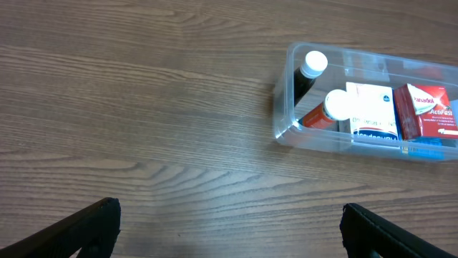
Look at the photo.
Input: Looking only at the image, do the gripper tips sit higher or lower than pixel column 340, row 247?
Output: The gripper tips are higher in the image.
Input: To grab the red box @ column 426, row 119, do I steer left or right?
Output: I'm going with right.
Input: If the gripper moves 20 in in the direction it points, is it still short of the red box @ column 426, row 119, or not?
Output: no
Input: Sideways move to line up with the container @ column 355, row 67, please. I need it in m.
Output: Roughly 0.192 m right for the container @ column 355, row 67.
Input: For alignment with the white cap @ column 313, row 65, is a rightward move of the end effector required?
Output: yes
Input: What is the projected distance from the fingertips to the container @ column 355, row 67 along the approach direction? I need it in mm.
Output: Roughly 289 mm ahead of the tips.
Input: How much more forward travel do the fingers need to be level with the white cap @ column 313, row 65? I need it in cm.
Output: Around 22.5 cm forward.
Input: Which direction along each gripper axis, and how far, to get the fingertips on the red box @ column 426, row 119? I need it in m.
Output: Move 0.294 m right, 0.065 m down and 0.245 m forward.
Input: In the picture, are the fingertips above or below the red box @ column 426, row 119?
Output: In the picture, the fingertips are below the red box @ column 426, row 119.
